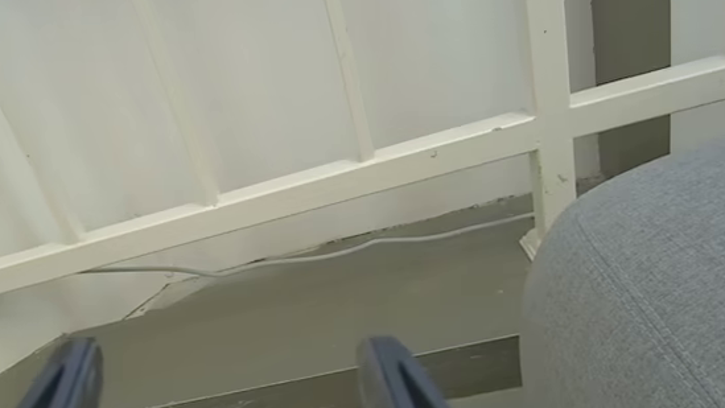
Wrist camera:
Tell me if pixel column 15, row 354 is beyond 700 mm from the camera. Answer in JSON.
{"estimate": true}

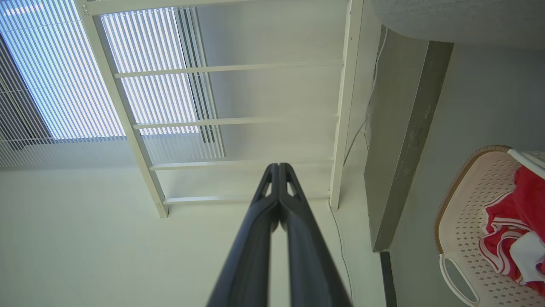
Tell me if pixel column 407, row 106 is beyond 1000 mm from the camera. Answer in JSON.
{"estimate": false}

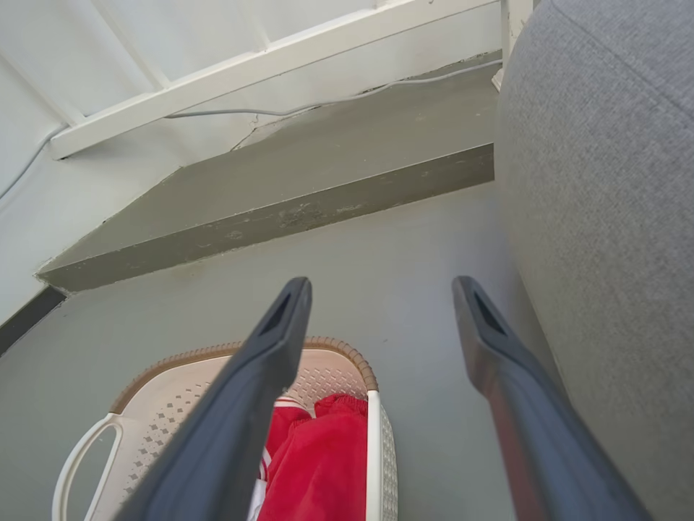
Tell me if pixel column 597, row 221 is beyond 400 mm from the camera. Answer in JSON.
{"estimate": false}

